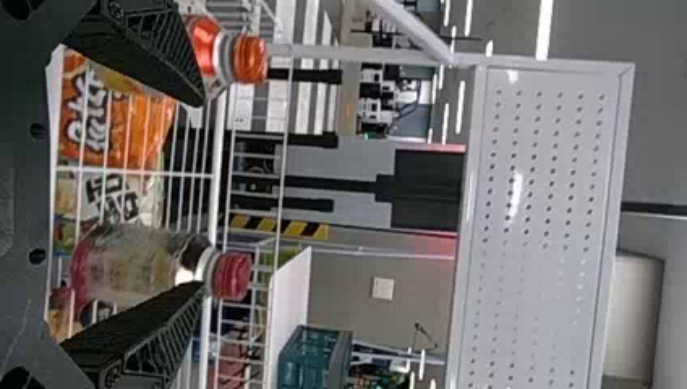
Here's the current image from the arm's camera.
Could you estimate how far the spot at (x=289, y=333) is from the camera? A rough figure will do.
5 feet
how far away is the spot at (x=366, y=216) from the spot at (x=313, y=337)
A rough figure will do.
3 feet
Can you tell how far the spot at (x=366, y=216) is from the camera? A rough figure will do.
7 feet
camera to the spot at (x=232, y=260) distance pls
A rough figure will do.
1 foot
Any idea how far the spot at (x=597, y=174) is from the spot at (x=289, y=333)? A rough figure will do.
4 feet
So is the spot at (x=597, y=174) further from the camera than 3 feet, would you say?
nope
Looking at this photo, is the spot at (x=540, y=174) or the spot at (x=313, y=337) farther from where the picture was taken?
the spot at (x=313, y=337)
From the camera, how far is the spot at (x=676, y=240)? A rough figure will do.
6 feet
